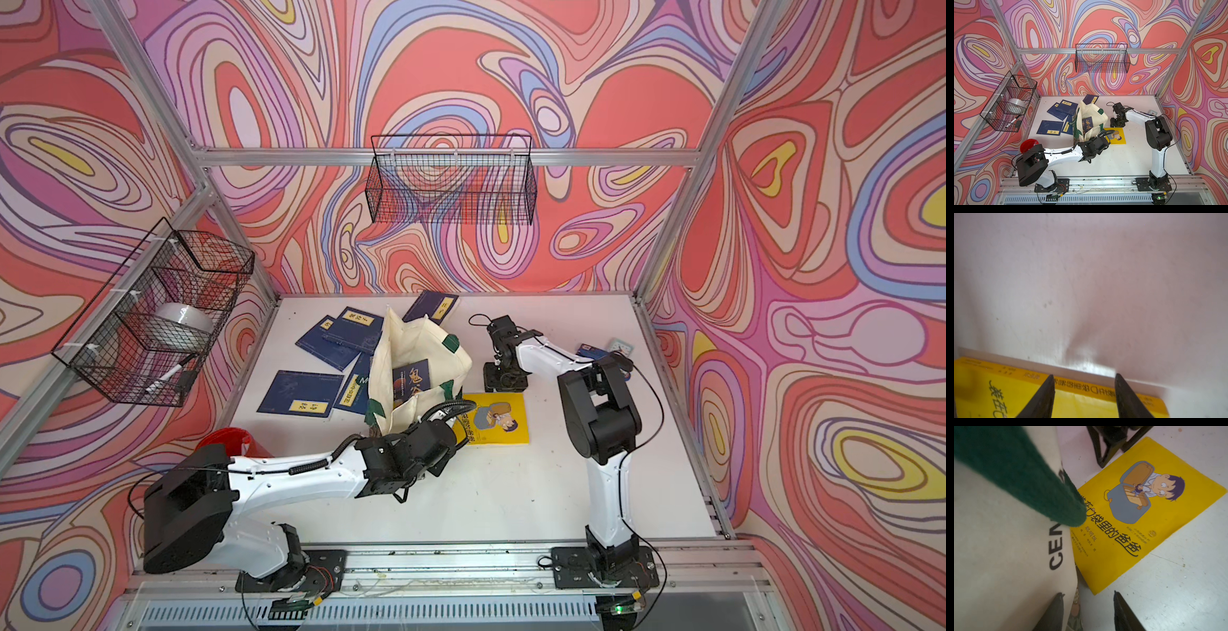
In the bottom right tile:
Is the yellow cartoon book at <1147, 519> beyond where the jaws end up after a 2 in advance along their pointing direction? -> Yes.
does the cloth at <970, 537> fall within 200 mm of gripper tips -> Yes.
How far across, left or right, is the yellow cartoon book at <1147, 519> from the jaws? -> Right: 9.0 cm.
